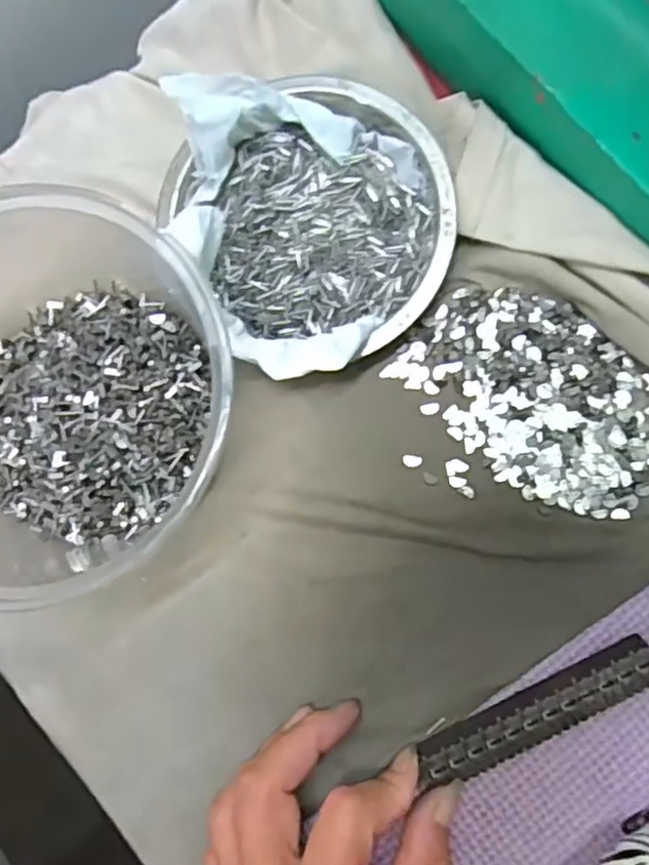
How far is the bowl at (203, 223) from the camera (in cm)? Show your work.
Edges: (305, 75), (305, 375)
Actual span ≈ 12.6 cm
Span in the image = 375 − 75 = 300 px
Focal length ≈ 690 px
Distance from the camera = focal length × actual span ÷ span in the image = 690 × 12.6 ÷ 300 = 29.0 cm
